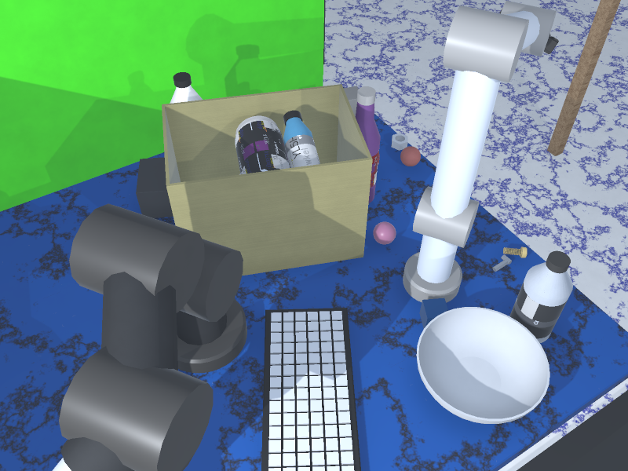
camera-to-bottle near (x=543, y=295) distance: 87.0 cm
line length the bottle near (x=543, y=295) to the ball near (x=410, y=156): 43.2 cm
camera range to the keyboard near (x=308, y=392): 87.8 cm
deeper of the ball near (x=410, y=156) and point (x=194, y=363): The ball near (x=410, y=156)
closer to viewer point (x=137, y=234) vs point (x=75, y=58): Point (x=137, y=234)
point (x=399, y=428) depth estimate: 85.7 cm
